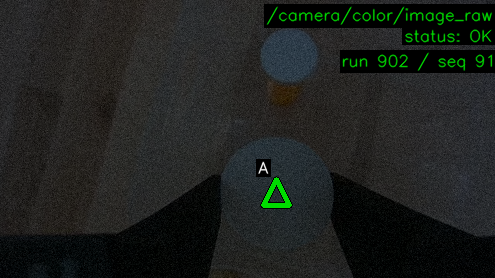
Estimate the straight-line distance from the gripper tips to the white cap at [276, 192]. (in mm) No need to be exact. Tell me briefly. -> Close to 12 millimeters.
